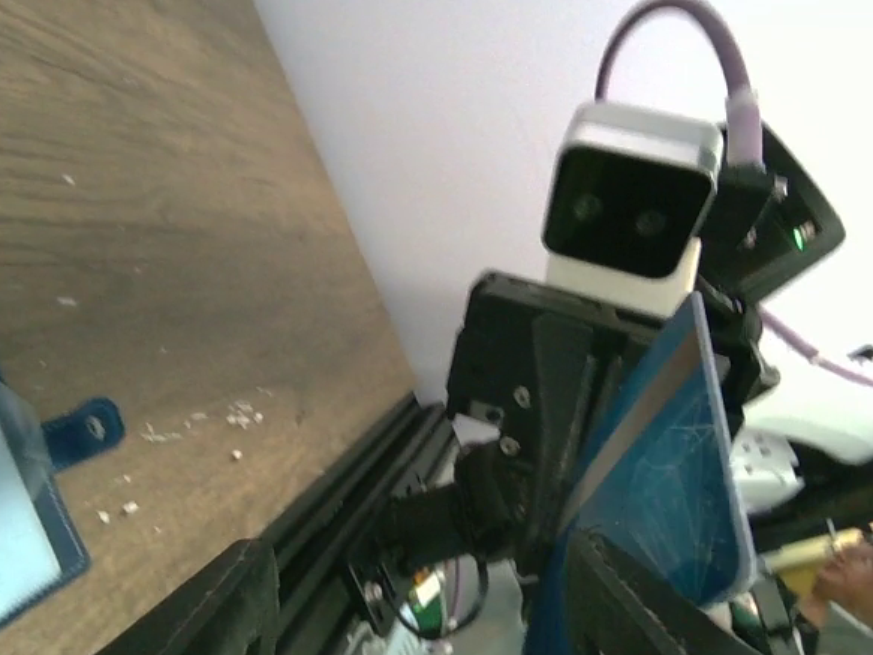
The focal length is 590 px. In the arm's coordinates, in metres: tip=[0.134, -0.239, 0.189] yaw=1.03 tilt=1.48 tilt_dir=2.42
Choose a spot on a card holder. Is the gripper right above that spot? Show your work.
Card holder: at (8, 544)
Going straight down, the gripper lands: left of the image
Offset right in the image ~ 0.014 m
Offset up in the image ~ 0.072 m
Image right, in the arm's axes = (cos(yaw), sin(yaw)) = (cos(1.03), sin(1.03)) = (0.515, 0.857)
Image up, in the arm's axes = (-sin(yaw), cos(yaw)) = (-0.857, 0.515)
Move = offset right * image right + offset up * image up = 0.014 * (0.515, 0.857) + 0.072 * (-0.857, 0.515) = (-0.054, 0.049) m
Target = tip + move = (0.134, -0.239) + (-0.054, 0.049) = (0.080, -0.190) m
Distance to move = sqrt((-0.054)**2 + 0.049**2) = 0.073 m
Lined up (within 0.02 m)? 0.073 >= 0.02, so no
